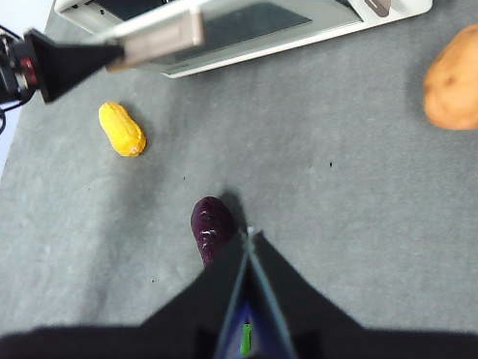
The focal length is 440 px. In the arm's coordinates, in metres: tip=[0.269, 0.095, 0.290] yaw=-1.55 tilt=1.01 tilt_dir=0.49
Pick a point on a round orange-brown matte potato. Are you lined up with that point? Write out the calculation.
Round orange-brown matte potato: at (472, 74)
Spot straight below the gripper: (463, 330)
Gap right in the image ≈ 0.057 m
Gap up in the image ≈ 0.174 m
Image right, in the arm's axes = (cos(yaw), sin(yaw)) = (cos(-1.55), sin(-1.55)) = (0.021, -1.000)
Image up, in the arm's axes = (-sin(yaw), cos(yaw)) = (1.000, 0.021)
Move = gap right · image right + gap up · image up = 0.057 · (0.021, -1.000) + 0.174 · (1.000, 0.021) = (0.175, -0.053) m
New position = tip + move = (0.269, 0.095) + (0.175, -0.053) = (0.444, 0.042) m
Distance to move = √(0.175² + (-0.053)²) = 0.183 m
Lined up (within 0.02 m)? 0.183 ≥ 0.02, so no
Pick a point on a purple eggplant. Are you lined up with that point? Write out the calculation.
Purple eggplant: at (212, 227)
Spot straight below the gripper: (463, 330)
Gap right in the image ≈ -0.223 m
Gap up in the image ≈ 0.112 m
Image right, in the arm's axes = (cos(yaw), sin(yaw)) = (cos(-1.55), sin(-1.55)) = (0.021, -1.000)
Image up, in the arm's axes = (-sin(yaw), cos(yaw)) = (1.000, 0.021)
Move = gap right · image right + gap up · image up = -0.223 · (0.021, -1.000) + 0.112 · (1.000, 0.021) = (0.107, 0.225) m
New position = tip + move = (0.269, 0.095) + (0.107, 0.225) = (0.376, 0.320) m
Distance to move = √(0.107² + 0.225²) = 0.249 m
Lined up (within 0.02 m)? 0.249 ≥ 0.02, so no
